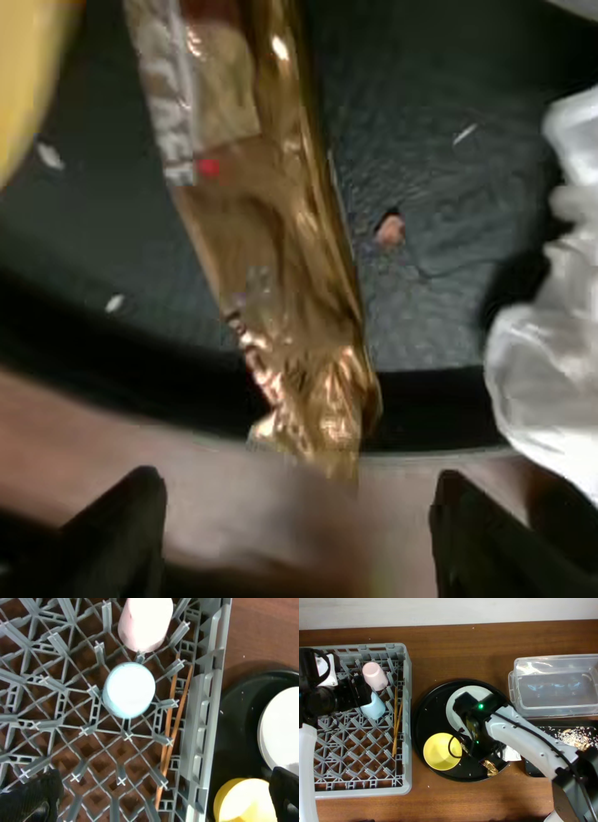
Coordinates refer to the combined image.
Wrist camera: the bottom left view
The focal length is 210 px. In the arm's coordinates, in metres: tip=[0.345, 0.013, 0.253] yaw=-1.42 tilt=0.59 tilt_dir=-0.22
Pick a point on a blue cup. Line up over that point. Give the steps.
Blue cup: pixel (129, 690)
Going straight down, the gripper lands at: (130, 739)
Error right in the picture ≈ -0.007 m
Error up in the picture ≈ 0.064 m
Picture right, in the arm's axes = (cos(yaw), sin(yaw)) = (cos(-1.42), sin(-1.42)) = (0.150, -0.989)
Picture up, in the arm's axes = (-sin(yaw), cos(yaw)) = (0.989, 0.150)
Move = error right × picture right + error up × picture up = -0.007 × (0.150, -0.989) + 0.064 × (0.989, 0.150) = (0.062, 0.017) m
New position = tip + move = (0.345, 0.013) + (0.062, 0.017) = (0.407, 0.030) m
Length of the move = √(0.062² + 0.017²) = 0.064 m
Lined up before the move (within 0.02 m)? 0.064 ≥ 0.02, so no
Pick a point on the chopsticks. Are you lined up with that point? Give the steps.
Chopsticks: pixel (177, 726)
Going straight down, the gripper lands at: (130, 739)
Error right in the picture ≈ 0.076 m
Error up in the picture ≈ 0.022 m
Picture right, in the arm's axes = (cos(yaw), sin(yaw)) = (cos(-1.42), sin(-1.42)) = (0.150, -0.989)
Picture up, in the arm's axes = (-sin(yaw), cos(yaw)) = (0.989, 0.150)
Move = error right × picture right + error up × picture up = 0.076 × (0.150, -0.989) + 0.022 × (0.989, 0.150) = (0.033, -0.072) m
New position = tip + move = (0.345, 0.013) + (0.033, -0.072) = (0.378, -0.059) m
Length of the move = √(0.033² + (-0.072)²) = 0.079 m
Lined up (within 0.02 m)? 0.079 ≥ 0.02, so no
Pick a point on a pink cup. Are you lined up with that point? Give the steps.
Pink cup: pixel (146, 614)
Going straight down, the gripper lands at: (130, 739)
Error right in the picture ≈ 0.010 m
Error up in the picture ≈ 0.158 m
Picture right, in the arm's axes = (cos(yaw), sin(yaw)) = (cos(-1.42), sin(-1.42)) = (0.150, -0.989)
Picture up, in the arm's axes = (-sin(yaw), cos(yaw)) = (0.989, 0.150)
Move = error right × picture right + error up × picture up = 0.010 × (0.150, -0.989) + 0.158 × (0.989, 0.150) = (0.158, 0.014) m
New position = tip + move = (0.345, 0.013) + (0.158, 0.014) = (0.503, 0.027) m
Length of the move = √(0.158² + 0.014²) = 0.159 m
Lined up (within 0.02 m)? 0.159 ≥ 0.02, so no
